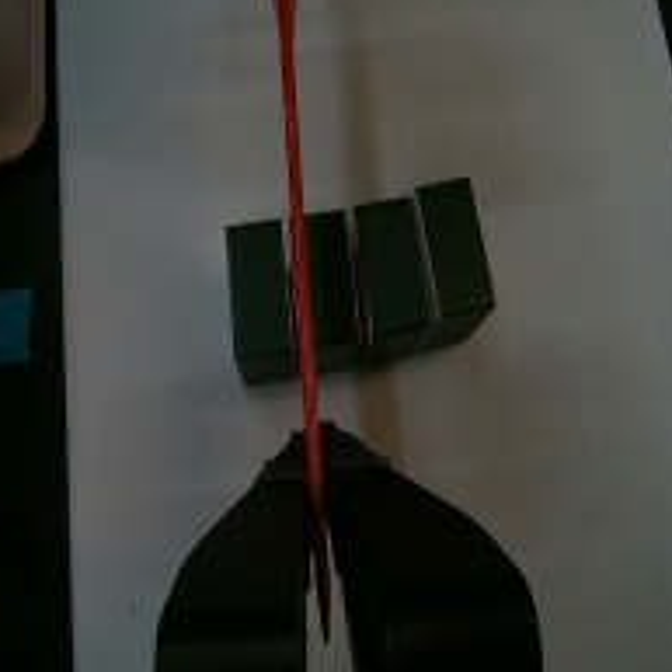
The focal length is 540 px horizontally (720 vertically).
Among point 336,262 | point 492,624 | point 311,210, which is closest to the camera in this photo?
point 492,624

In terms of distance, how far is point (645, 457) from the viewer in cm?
19.9

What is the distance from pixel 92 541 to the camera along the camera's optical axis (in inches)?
7.47

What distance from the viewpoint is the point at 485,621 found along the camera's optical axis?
72mm

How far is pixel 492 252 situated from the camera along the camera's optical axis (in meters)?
0.216

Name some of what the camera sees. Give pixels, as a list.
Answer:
- blade (294, 210)

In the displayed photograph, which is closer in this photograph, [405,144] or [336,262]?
[336,262]

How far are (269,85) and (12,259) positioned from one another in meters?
0.121

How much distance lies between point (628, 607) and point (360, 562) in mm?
143

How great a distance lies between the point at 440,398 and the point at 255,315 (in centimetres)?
7.4

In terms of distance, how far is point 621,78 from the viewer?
234mm

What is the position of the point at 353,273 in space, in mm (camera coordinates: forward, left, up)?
(177, -5, 15)

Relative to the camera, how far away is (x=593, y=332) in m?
0.210

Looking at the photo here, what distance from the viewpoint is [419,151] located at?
22.6cm

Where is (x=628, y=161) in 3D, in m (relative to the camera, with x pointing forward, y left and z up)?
(0.225, -0.118, 0.052)

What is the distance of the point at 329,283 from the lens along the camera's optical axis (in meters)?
0.176

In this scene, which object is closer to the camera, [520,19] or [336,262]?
[336,262]

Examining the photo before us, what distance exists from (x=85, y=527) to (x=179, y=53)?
15.4 centimetres
